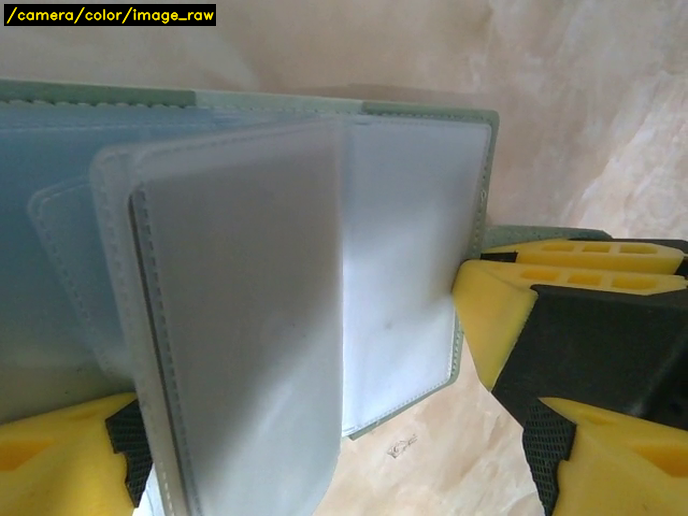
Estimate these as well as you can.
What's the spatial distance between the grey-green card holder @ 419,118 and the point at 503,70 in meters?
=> 0.048 m
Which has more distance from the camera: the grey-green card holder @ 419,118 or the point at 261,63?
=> The grey-green card holder @ 419,118
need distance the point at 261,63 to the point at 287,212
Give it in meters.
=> 0.034 m
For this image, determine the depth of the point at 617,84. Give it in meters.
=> 0.194 m
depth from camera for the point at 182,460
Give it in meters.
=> 0.078 m
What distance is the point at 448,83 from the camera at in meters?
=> 0.128 m
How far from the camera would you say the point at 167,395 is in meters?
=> 0.073 m
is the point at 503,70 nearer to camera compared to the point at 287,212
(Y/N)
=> N
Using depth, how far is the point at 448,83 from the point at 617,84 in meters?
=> 0.119 m
